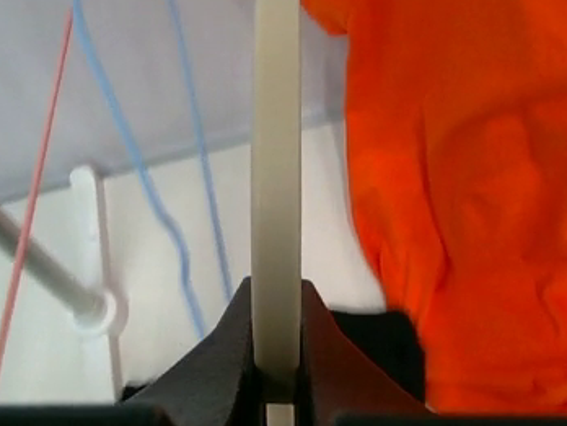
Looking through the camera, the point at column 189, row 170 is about 29.5 in away.
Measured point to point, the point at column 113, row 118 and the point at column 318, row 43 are 9.4 in apart.
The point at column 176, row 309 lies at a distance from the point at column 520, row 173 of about 14.4 in.
